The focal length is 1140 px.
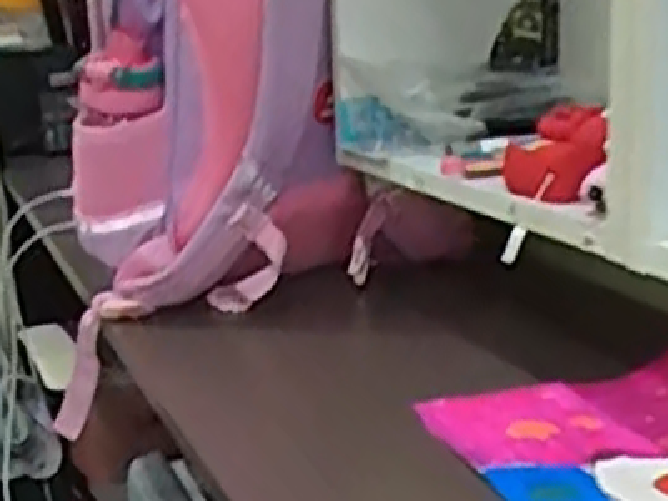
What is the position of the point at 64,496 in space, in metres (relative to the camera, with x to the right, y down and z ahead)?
(-0.371, 0.340, 1.541)

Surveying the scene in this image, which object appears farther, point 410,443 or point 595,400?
point 410,443

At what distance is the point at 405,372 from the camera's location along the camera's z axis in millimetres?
1011

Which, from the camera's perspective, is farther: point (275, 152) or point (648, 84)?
point (275, 152)

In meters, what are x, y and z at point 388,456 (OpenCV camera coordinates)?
(0.049, 0.184, 1.015)

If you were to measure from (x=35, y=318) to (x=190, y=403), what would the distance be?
2.251ft

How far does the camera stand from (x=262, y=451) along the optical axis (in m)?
1.00

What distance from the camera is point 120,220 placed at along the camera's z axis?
3.166 ft

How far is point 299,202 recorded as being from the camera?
3.086 ft

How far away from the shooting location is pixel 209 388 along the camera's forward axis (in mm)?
974

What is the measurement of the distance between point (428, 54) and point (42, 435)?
0.83m

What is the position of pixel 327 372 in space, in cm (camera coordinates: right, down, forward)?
(-0.6, 10.6, 99.4)

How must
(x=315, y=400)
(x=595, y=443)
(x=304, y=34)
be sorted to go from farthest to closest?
(x=315, y=400) > (x=304, y=34) > (x=595, y=443)

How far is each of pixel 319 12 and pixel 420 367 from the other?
325 mm

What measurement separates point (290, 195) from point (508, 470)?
0.38 metres

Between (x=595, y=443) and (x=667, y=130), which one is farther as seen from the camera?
(x=595, y=443)

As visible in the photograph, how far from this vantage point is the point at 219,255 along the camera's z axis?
36.28 inches

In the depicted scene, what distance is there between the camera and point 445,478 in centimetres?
102.1

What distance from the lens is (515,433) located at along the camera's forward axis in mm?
661

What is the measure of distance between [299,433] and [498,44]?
375 mm

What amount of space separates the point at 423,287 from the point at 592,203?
0.41 m

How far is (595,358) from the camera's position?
3.282 feet

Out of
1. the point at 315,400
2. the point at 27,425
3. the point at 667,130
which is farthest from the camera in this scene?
the point at 27,425
